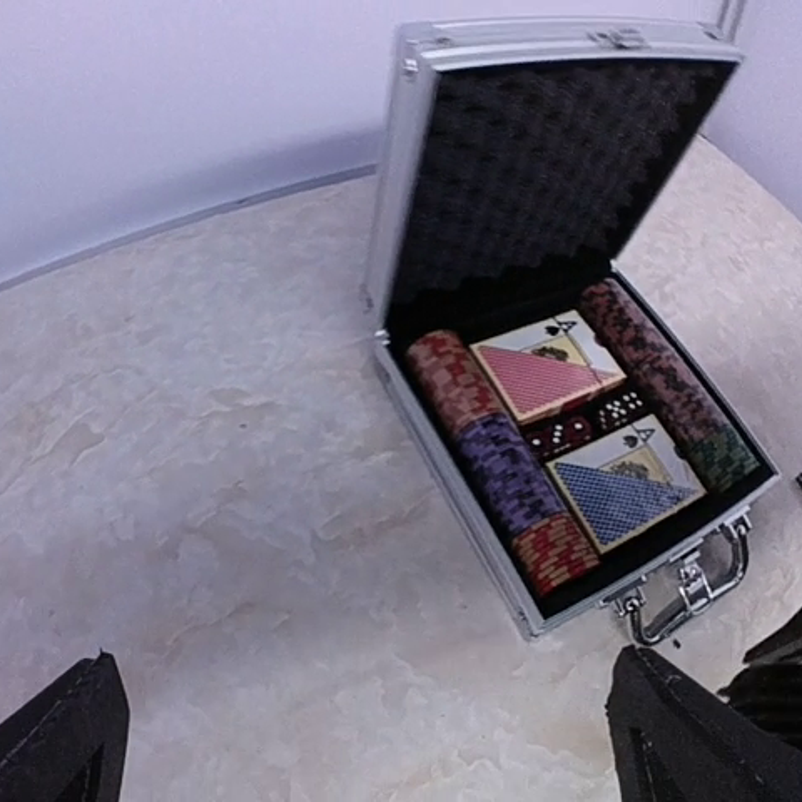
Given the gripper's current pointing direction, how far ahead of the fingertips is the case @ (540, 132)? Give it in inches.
10 in
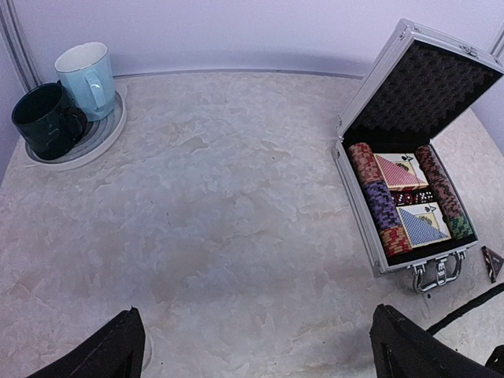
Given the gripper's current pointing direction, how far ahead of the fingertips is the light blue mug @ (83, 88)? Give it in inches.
11 in
